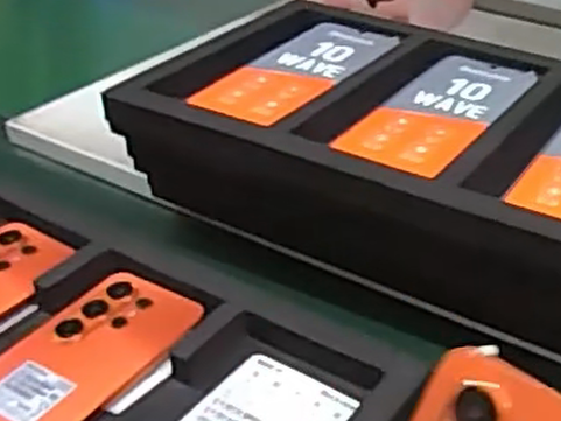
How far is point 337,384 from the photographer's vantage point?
492 millimetres

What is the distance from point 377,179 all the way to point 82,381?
0.20m

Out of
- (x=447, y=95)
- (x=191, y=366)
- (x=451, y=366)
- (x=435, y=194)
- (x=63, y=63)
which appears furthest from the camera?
(x=63, y=63)

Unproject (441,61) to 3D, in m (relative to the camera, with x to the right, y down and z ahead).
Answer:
(0.118, -0.111, 0.627)

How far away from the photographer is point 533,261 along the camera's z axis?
43.9cm

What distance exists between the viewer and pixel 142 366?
0.51m

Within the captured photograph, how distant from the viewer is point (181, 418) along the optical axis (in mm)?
489

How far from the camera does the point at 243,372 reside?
0.51 meters

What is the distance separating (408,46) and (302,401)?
0.29 m

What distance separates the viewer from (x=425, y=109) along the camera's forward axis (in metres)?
0.57

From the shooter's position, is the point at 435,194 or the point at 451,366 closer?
the point at 451,366

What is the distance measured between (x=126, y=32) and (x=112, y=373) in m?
0.81

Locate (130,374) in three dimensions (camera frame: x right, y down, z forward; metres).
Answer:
(-0.083, 0.093, 0.509)

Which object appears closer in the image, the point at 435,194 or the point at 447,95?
the point at 435,194

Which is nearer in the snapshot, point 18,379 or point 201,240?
point 18,379

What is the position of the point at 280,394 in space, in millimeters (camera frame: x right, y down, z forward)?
(1, 104, 494)

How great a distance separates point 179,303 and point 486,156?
0.693ft

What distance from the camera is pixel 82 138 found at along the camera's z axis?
73.4 centimetres

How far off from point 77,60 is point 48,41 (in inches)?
1.80

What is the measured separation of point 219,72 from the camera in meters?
0.63

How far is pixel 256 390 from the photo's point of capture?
499mm

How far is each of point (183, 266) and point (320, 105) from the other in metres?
0.14

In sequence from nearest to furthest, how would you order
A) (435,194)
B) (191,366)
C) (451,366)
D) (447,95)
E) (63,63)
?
(451,366)
(435,194)
(191,366)
(447,95)
(63,63)
